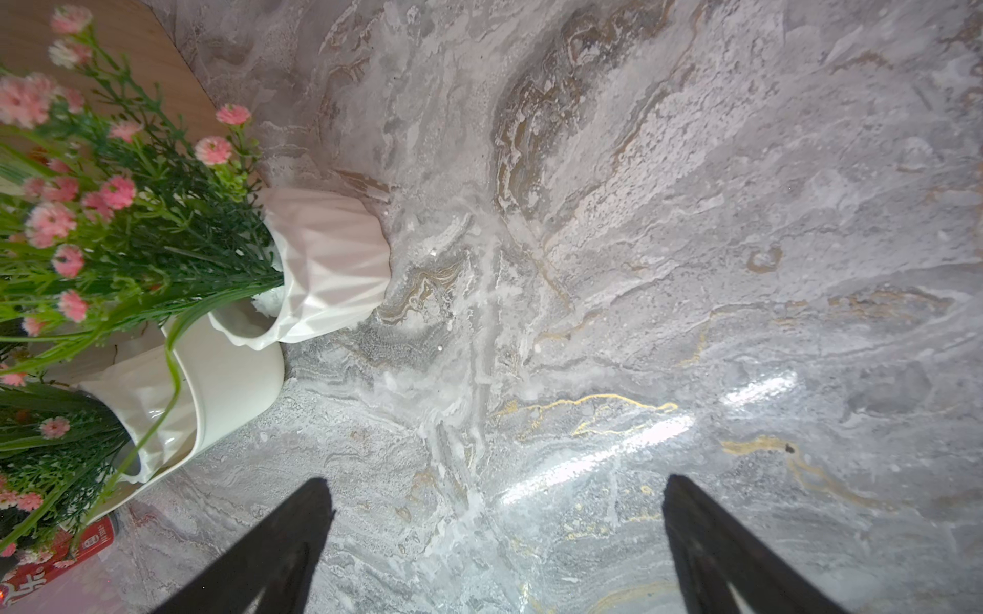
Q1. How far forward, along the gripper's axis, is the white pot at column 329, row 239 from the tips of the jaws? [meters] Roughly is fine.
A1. 0.13

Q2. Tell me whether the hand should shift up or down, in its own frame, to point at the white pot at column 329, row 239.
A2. up

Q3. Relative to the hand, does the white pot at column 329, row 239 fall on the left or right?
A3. left

